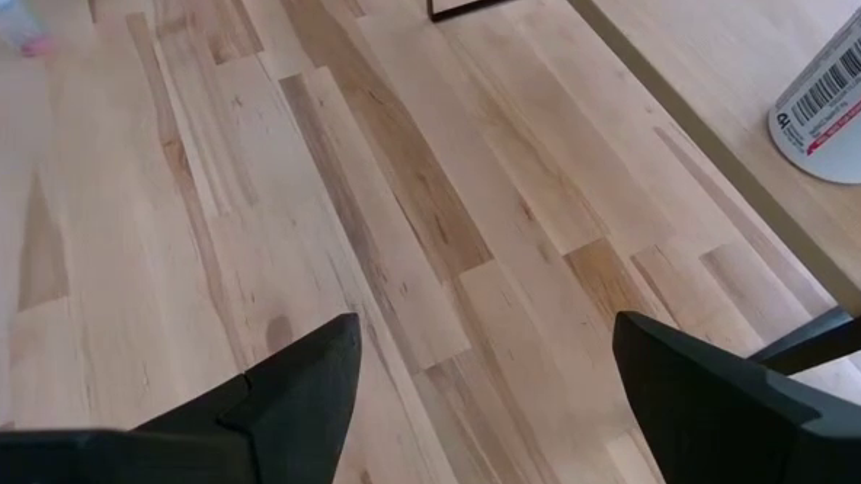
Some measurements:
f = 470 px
depth of the white-capped white bottle at <837, 121> - 17.0 cm
Wrist-cam up/down from the tool axis toward the white-capped white bottle at <837, 121> - up
left or right from the fingertips to the white-capped white bottle at <837, 121> - right
